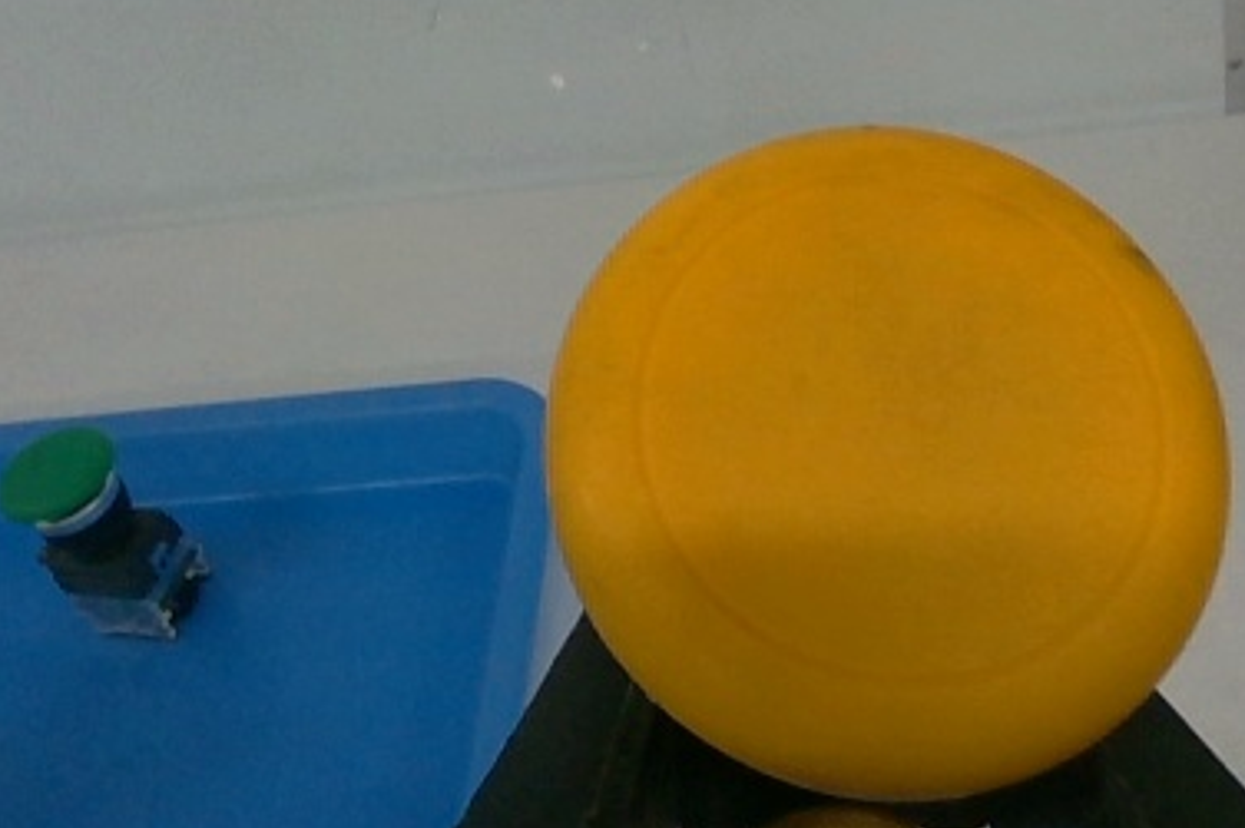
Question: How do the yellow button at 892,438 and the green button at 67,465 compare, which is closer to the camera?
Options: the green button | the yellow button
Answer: the yellow button

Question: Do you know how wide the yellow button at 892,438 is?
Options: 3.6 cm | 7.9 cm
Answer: 3.6 cm

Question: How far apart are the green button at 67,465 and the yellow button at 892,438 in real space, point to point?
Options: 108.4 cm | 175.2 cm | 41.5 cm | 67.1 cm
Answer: 41.5 cm

